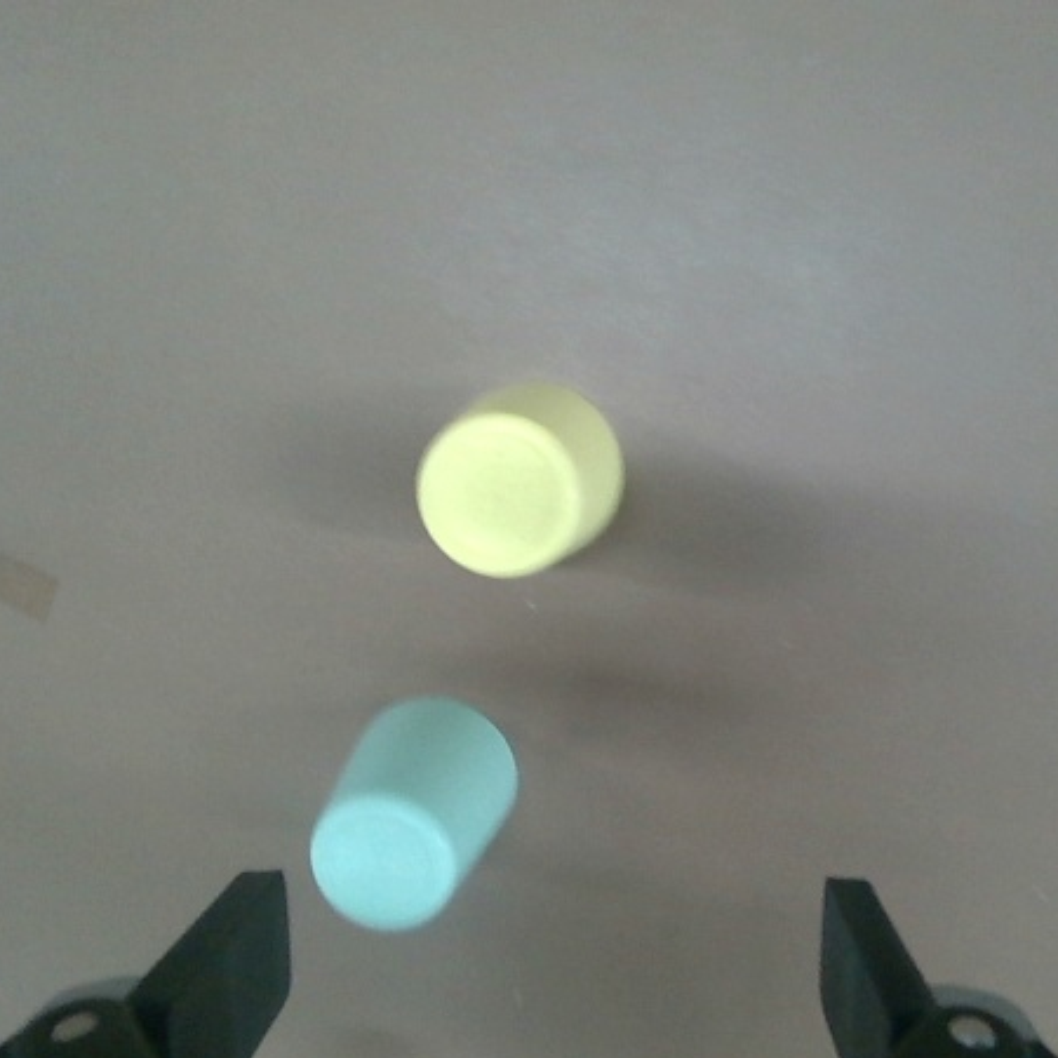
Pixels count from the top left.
If you scatter-plot the objects' pixel coordinates on matplotlib's default y-up axes without inverting them, which of the yellow cup seen at (520, 476) or the light blue cup seen at (426, 786) is plotted higher? the light blue cup
If the photo is revealed on screen with a downward wipe, which of the light blue cup seen at (426, 786) or the yellow cup seen at (520, 476) shows up first? the yellow cup
